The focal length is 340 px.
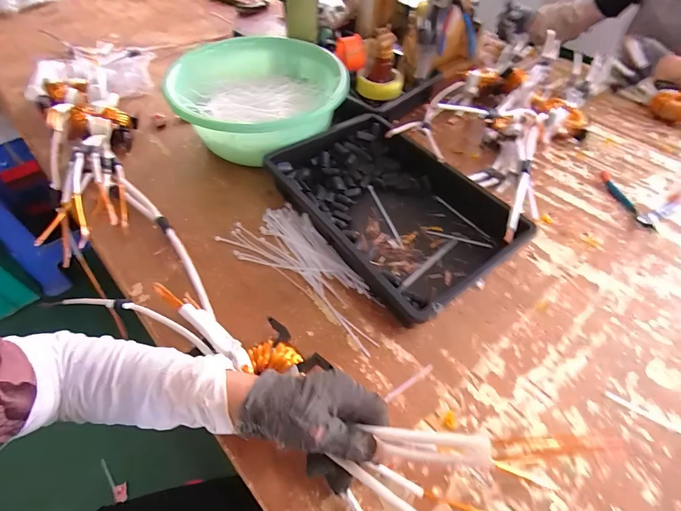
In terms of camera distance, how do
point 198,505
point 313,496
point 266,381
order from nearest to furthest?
point 266,381
point 313,496
point 198,505

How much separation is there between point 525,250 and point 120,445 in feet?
3.80

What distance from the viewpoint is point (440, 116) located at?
0.75 metres

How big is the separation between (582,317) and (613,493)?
204 mm

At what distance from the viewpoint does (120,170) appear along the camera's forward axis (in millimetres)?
589

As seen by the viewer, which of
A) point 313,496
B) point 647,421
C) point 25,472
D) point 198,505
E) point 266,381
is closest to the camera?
point 266,381

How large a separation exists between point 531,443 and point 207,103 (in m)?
0.72

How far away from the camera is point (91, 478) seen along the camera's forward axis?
3.050 feet

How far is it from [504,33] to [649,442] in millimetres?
1022

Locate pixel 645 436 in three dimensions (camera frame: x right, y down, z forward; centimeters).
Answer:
(33.4, 19.9, 37.4)

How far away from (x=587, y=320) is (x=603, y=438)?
0.493 ft

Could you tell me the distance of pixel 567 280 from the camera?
0.50 m

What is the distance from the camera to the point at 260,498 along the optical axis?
13.04 inches

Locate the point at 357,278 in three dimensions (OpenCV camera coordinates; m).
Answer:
(0.024, 0.033, 0.480)

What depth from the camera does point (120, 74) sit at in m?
0.78

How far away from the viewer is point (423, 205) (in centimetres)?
57.8

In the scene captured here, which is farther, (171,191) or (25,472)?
(25,472)

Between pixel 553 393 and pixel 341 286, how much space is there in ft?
0.94

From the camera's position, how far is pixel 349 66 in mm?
753

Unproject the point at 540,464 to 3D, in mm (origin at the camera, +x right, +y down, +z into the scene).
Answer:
(209, 219, 356)

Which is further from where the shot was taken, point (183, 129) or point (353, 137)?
point (183, 129)

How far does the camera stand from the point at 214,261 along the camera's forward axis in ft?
1.64

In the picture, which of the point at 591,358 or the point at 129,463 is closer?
the point at 591,358
